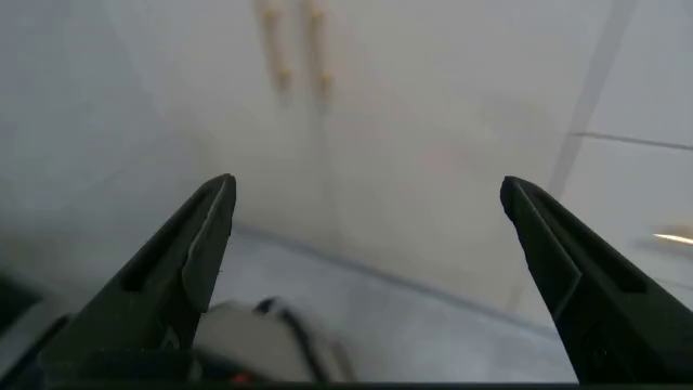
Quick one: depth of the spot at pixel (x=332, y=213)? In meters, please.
approximately 0.933 m
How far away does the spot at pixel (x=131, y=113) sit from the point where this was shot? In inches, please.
approximately 32.2 in
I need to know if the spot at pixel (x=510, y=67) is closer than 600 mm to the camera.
yes
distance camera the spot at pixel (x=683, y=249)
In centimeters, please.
approximately 56.8 cm
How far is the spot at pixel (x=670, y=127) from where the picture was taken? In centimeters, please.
approximately 44.7 cm
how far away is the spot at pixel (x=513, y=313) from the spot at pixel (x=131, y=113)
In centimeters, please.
approximately 102.6 cm
